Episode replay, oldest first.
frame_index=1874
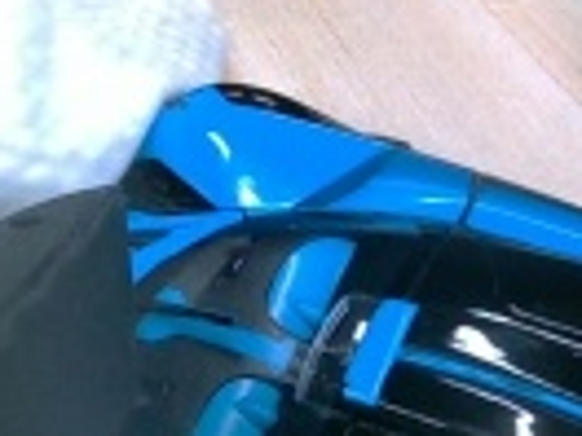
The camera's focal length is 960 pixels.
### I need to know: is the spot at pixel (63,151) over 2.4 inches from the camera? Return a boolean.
true

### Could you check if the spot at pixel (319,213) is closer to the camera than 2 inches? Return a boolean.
false

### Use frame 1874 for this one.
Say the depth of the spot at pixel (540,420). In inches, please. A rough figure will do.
approx. 3 inches

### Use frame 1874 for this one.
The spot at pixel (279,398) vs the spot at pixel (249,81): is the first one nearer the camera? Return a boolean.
true

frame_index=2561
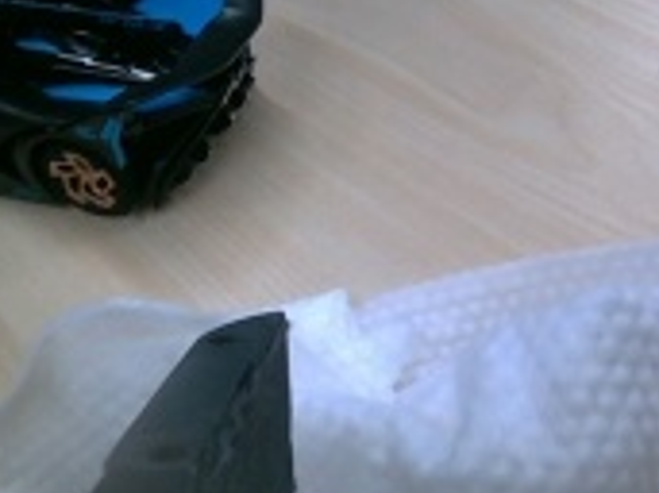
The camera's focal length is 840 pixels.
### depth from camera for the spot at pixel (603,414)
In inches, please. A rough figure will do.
approx. 4 inches

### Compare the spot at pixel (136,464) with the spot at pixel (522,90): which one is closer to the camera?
the spot at pixel (136,464)

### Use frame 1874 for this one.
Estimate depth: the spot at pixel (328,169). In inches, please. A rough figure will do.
approx. 5 inches

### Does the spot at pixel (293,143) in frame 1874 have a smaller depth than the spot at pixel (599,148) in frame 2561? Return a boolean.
true

